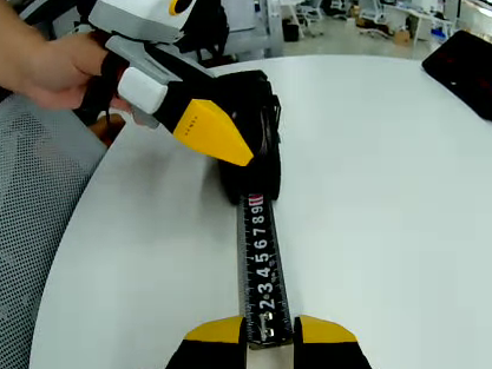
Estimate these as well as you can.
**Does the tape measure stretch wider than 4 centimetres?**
nope

